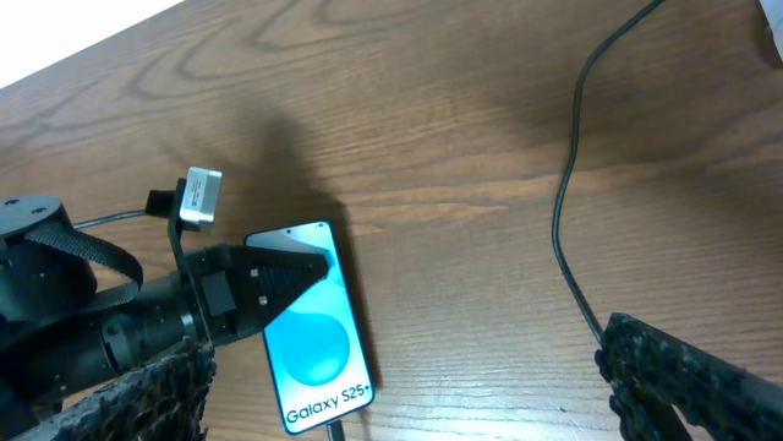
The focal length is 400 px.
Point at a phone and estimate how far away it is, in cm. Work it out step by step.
Location: (324, 387)
Opposite edges: (263, 336), (353, 316)
Size in pixels = sqrt((353 - 263)**2 + (336 - 316)**2) = 92 px
Physical size ~ 7.8 cm
Depth = focal length * physical size / size in pixels = 400 * 7.8 / 92 = 33.9 cm
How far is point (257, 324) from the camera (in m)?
0.28
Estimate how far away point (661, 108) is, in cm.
29.3
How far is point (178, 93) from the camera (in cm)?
48.8
